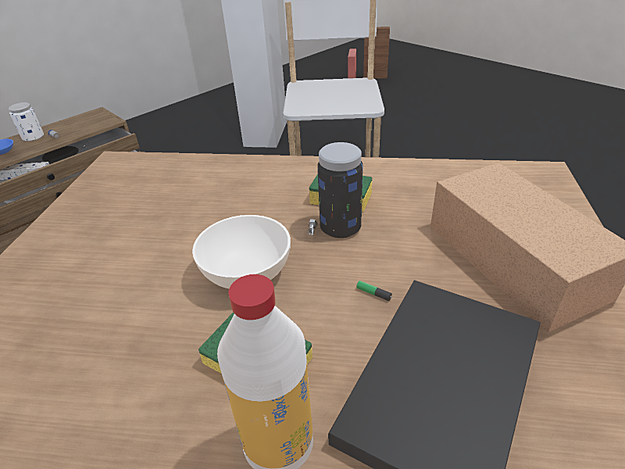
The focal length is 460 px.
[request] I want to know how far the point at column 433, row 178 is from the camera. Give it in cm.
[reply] It's roughly 77.0 cm from the lens.
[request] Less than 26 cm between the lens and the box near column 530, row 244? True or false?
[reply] False
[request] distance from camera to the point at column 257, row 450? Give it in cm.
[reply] I'd estimate 37.6 cm.
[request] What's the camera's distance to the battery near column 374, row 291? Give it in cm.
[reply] 55.9 cm, roughly.
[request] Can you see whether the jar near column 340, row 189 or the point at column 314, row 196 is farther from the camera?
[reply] The point at column 314, row 196 is farther.
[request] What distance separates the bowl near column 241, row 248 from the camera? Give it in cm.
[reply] Roughly 63.2 cm from the viewpoint.
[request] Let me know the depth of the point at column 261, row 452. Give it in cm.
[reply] It's about 37.6 cm away.
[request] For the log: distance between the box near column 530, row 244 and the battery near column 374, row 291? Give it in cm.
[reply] Roughly 18.3 cm in a straight line.
